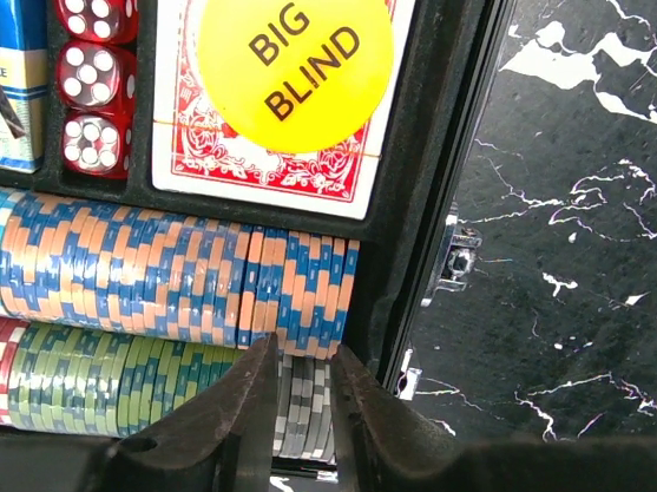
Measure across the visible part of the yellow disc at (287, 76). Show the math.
Real span ≈ 4.7 cm
Edges: (202, 76), (389, 76)
Apparent span = 389 - 202 = 187 px
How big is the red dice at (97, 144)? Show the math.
Real span ≈ 1.9 cm
Edges: (62, 143), (128, 146)
Apparent span = sqrt((128 - 62)^2 + (146 - 143)^2) = 66 px
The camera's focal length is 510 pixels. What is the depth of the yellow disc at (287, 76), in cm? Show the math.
Distance = focal length * real span / apparent span = 510 * 4.7 / 187 = 12.8 cm
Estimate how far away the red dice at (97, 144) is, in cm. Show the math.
Distance = focal length * real span / apparent span = 510 * 1.9 / 66 = 14.7 cm
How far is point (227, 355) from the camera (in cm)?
17.0
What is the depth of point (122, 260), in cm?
14.1
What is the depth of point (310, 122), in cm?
13.3
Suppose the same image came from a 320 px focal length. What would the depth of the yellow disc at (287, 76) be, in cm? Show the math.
Distance = focal length * real span / apparent span = 320 * 4.7 / 187 = 8.0 cm
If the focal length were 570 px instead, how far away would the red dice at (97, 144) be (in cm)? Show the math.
Distance = focal length * real span / apparent span = 570 * 1.9 / 66 = 16.4 cm
